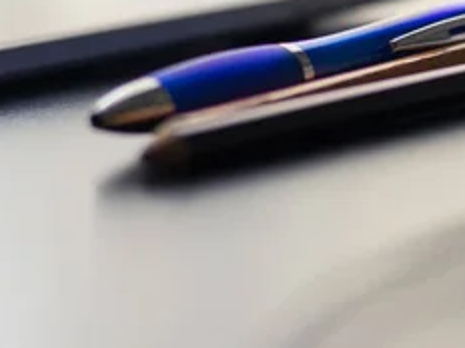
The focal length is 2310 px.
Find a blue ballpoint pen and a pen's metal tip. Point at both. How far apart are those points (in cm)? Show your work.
Blue ballpoint pen: pixel (293, 63), depth: about 58.1 cm
Pen's metal tip: pixel (133, 107), depth: about 55.3 cm
Difference in the image plane: about 3.7 cm
Depth difference = 58.1 - 55.3 = 2.8 cm
Total distance = sqrt(difference in the image plane^2 + depth difference^2) = sqrt(3.7^2 + 2.8^2) = 4.6 cm
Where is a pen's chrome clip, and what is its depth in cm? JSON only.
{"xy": [459, 29], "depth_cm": 62.6}
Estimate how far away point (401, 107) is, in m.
0.557
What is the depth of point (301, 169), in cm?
52.8
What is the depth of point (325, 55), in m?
0.593
